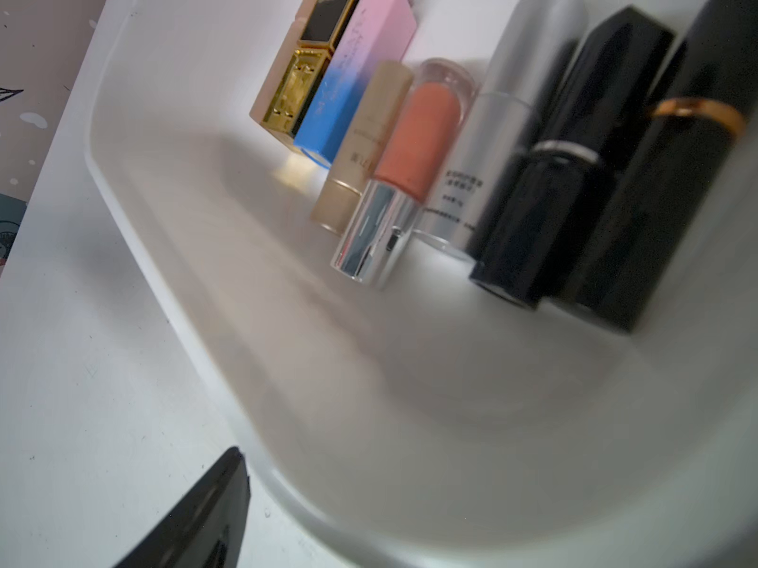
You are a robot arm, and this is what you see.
Operator: To get the tool pointing straight at the silver lipstick, which way do I go and by how much?
Robot: 2.2 inches right / 4.3 inches up
Operator: How far must I push the gripper forward so the fingertips line up with the silver lipstick?
Robot: 2.2 inches
